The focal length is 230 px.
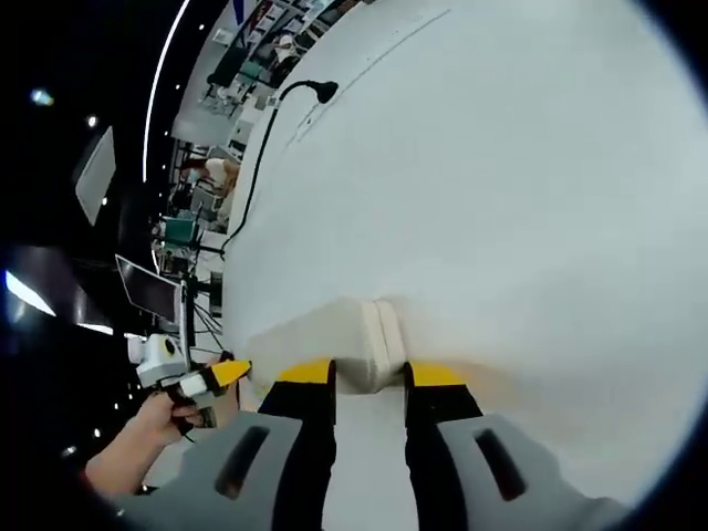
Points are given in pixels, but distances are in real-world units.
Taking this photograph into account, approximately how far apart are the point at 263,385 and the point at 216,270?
6.368 feet

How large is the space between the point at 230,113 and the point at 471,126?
262.31 inches

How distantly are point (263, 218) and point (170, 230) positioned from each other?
64.50 inches

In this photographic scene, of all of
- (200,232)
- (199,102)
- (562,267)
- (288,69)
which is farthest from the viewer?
(199,102)

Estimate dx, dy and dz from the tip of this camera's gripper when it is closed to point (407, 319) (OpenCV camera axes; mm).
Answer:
(14, -19, 7)

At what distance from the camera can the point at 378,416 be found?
0.13m

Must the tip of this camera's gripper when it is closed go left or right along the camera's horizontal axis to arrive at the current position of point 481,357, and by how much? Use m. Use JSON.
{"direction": "right", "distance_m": 0.046}

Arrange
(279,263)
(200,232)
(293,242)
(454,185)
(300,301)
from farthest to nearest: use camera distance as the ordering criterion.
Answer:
(200,232) > (279,263) > (293,242) > (300,301) > (454,185)

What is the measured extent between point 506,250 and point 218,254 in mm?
2058

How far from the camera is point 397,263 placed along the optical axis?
14.8 cm

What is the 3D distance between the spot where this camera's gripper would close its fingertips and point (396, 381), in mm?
22

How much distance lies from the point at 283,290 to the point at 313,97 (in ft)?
1.06

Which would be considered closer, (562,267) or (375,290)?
(562,267)

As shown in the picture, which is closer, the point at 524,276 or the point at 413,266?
the point at 524,276

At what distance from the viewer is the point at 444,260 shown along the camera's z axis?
12.4 cm

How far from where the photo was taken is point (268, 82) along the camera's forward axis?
299.5 centimetres

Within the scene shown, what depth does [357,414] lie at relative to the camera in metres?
0.15

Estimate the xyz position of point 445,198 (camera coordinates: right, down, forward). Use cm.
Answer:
(4.7, -3.5, 13.0)

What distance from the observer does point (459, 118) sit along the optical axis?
0.417 feet

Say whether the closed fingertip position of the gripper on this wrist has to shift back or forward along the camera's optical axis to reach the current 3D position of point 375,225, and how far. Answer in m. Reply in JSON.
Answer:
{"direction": "forward", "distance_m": 0.041}

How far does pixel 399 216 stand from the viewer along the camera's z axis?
153 mm

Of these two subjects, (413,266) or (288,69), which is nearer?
(413,266)

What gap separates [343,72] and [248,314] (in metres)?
0.42

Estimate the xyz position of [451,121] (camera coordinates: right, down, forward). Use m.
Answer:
(0.058, -0.093, 0.131)

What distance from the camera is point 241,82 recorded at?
8.962 feet

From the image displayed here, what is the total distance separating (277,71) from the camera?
9.370ft

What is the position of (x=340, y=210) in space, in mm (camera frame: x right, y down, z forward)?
(-23, -42, 204)
